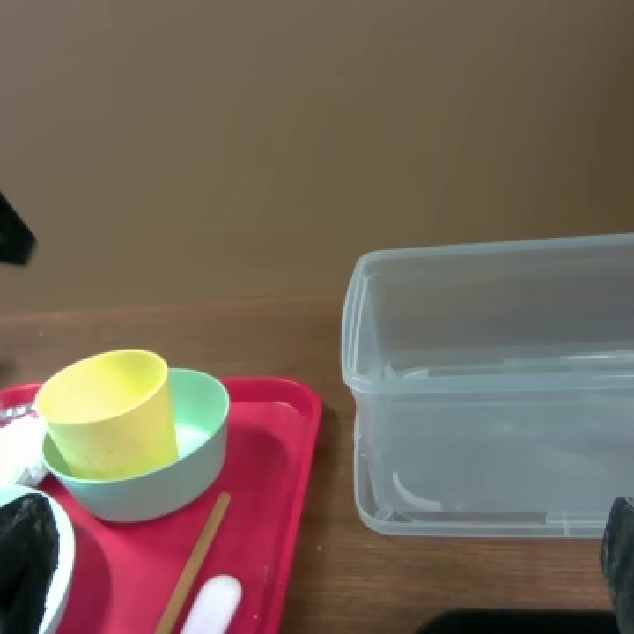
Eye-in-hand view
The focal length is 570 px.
Input: Starting from the centre of the picture, which direction leads away from the light green bowl near [136, 499], left or right?
A: right B: left
Output: A
Input: If this photo were printed on thin paper and viewed from the back against a light, which side would the light green bowl near [136, 499] be on, right or left?
A: left B: right
Output: B
